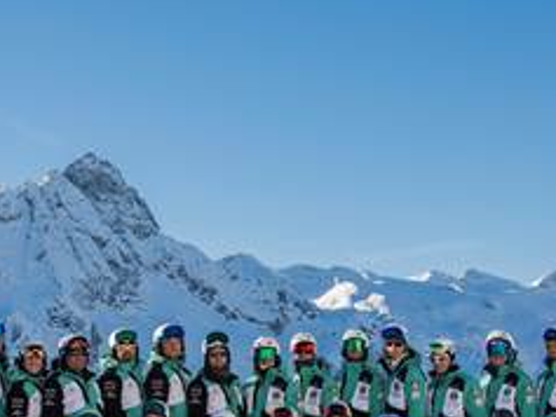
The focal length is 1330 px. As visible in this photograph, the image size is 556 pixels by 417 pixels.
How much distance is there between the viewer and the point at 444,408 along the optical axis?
571 inches

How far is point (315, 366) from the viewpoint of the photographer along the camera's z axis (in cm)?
1505

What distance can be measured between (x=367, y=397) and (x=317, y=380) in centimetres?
59

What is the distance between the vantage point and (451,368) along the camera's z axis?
48.4 ft

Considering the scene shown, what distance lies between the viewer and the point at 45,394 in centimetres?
1433

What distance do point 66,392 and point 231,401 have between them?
1.80 m

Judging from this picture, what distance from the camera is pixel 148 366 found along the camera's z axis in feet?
48.1

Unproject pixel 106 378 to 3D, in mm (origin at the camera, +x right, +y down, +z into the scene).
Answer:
(-1904, 1894, 14692)

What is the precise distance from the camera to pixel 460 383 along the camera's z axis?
47.8 ft

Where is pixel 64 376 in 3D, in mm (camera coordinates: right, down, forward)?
(-2315, 1823, 14333)

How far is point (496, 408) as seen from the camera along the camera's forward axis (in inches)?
566

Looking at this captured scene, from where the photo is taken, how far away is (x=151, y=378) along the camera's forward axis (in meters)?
14.5

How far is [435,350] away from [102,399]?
12.3 feet

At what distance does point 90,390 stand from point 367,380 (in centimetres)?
309

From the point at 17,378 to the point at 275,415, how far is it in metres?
2.79

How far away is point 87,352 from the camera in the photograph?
47.9ft

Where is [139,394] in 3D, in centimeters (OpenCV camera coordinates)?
(-153, 206, 1459)

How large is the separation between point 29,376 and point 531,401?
5.44 meters
